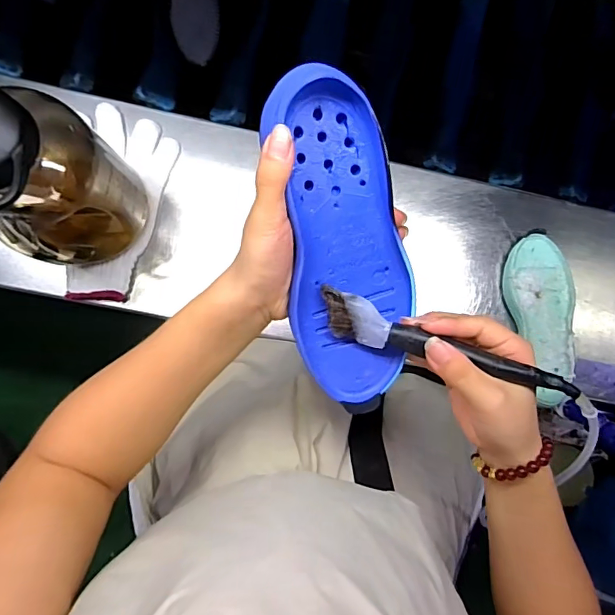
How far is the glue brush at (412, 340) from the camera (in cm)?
31.3
